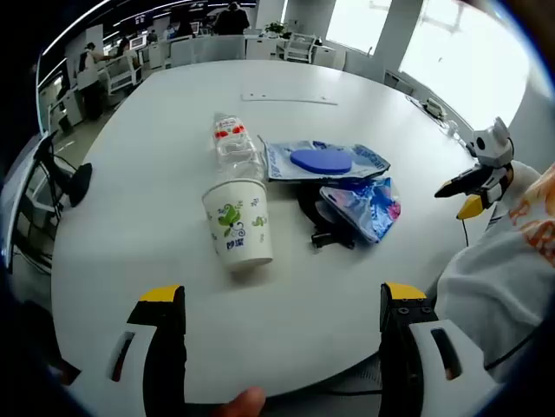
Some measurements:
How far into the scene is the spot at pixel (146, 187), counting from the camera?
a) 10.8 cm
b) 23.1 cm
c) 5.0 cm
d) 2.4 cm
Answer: b
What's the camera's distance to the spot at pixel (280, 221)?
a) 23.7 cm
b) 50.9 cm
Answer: a
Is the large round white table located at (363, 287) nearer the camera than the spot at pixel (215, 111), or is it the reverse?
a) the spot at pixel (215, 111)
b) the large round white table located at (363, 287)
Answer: b
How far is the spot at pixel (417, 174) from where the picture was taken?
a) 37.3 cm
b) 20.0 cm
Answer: a
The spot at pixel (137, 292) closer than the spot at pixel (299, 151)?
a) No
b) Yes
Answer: b
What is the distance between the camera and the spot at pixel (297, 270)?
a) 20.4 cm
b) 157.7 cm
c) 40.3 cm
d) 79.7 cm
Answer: a
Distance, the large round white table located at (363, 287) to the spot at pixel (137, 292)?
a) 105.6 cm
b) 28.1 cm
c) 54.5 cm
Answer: b
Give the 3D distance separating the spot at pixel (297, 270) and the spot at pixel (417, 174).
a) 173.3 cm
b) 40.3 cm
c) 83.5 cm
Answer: b
